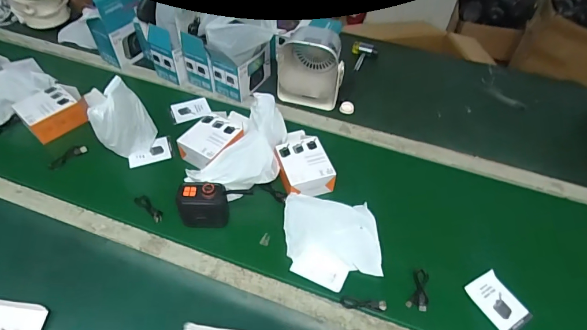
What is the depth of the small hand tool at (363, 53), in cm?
108.2
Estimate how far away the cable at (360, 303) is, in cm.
63.6
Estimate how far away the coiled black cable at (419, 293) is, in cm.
65.9
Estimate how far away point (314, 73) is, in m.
0.87
